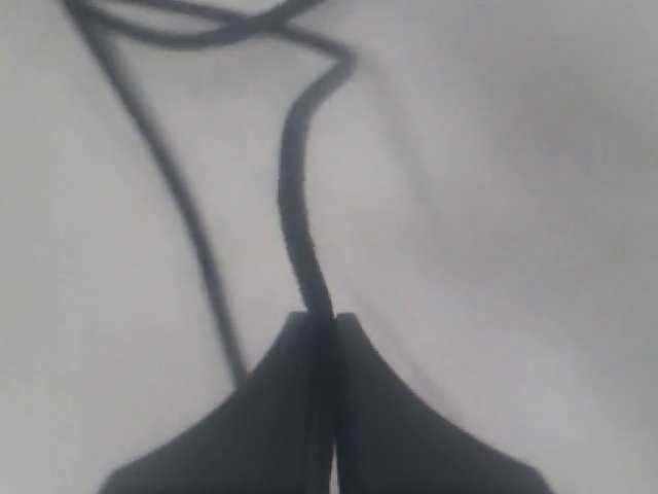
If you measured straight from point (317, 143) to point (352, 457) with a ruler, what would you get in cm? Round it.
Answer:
16
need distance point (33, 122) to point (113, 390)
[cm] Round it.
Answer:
14
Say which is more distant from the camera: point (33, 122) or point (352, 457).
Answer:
point (33, 122)
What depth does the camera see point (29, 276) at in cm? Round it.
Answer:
26
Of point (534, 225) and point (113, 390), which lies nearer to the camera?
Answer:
point (534, 225)
